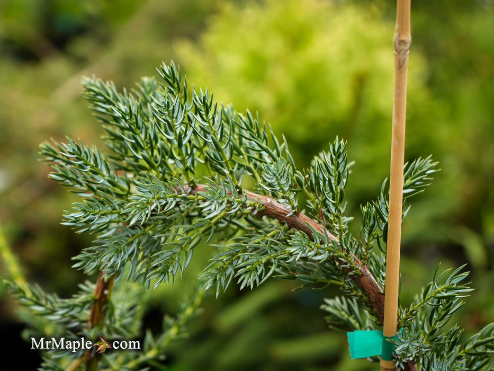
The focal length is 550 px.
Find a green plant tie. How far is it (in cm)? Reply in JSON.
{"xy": [370, 345], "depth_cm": 26.9}
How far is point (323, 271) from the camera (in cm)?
27.6
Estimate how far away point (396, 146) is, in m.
0.248
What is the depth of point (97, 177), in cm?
28.8
